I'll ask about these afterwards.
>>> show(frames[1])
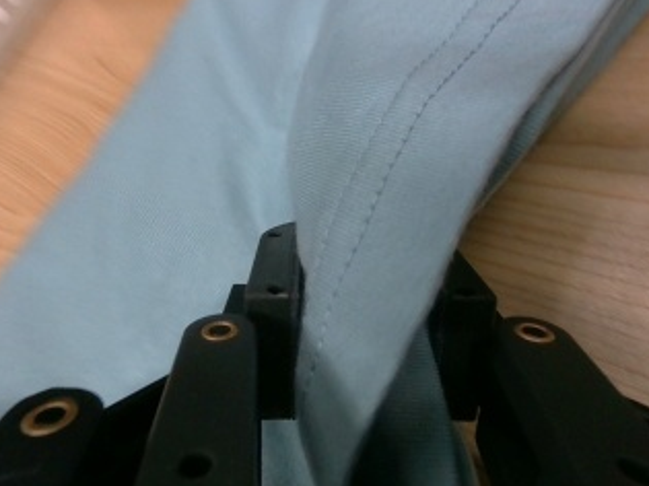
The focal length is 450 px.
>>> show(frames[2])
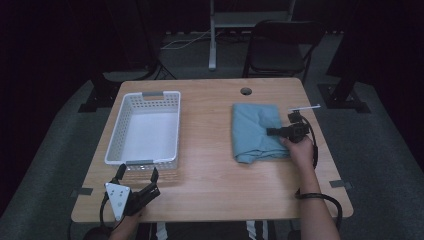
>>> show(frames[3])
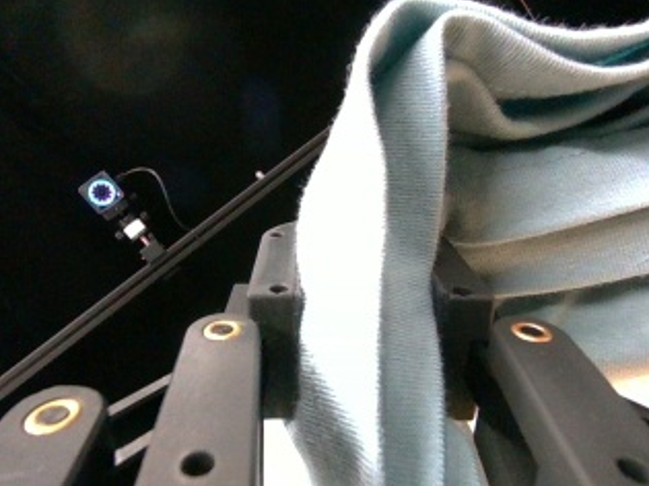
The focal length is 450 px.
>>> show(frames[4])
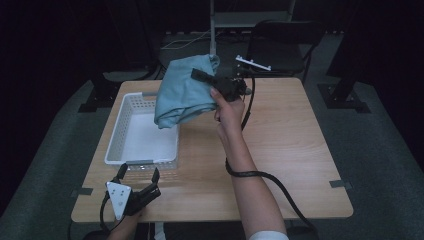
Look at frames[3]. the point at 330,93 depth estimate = 1107 mm
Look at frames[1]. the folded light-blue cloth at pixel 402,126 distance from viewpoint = 76 mm
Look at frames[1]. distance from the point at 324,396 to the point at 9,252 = 207 mm
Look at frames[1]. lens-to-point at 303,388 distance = 75 mm
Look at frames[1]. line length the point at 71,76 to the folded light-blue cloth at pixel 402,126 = 256 mm
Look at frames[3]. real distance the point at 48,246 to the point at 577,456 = 1104 mm
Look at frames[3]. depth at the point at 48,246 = 953 mm
